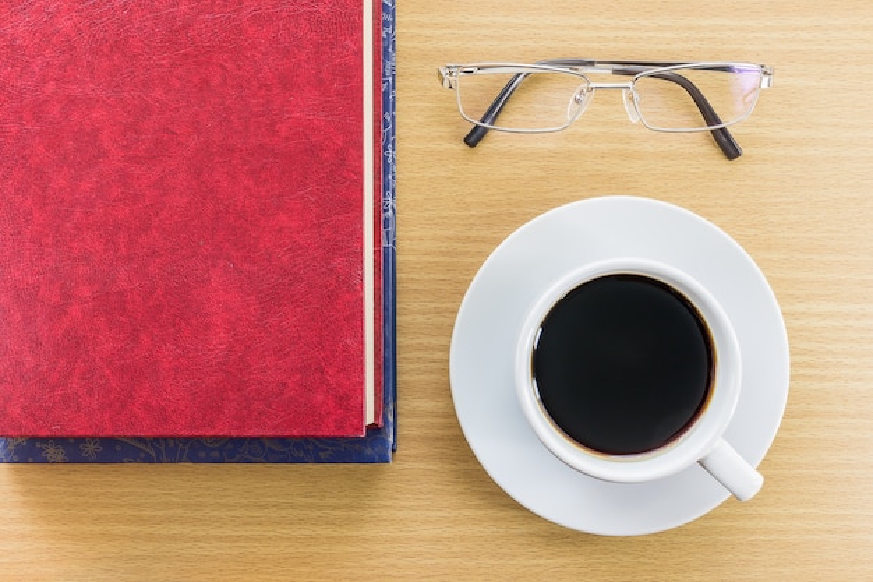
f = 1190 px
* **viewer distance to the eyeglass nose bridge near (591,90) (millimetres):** 498
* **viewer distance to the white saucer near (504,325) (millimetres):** 480
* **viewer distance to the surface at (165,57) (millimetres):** 465
